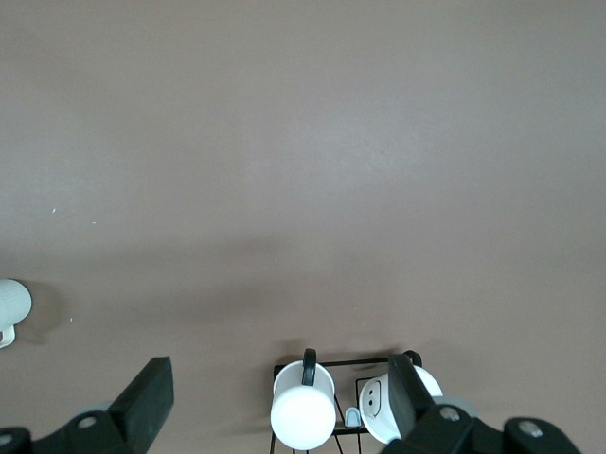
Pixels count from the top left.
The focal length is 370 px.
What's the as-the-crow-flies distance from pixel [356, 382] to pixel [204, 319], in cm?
28.2 cm
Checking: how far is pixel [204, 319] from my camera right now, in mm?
617 mm
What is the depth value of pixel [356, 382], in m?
0.627 m
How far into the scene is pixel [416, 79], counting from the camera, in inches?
22.5 in
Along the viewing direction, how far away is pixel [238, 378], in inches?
24.8 in
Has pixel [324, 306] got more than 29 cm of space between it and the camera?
yes
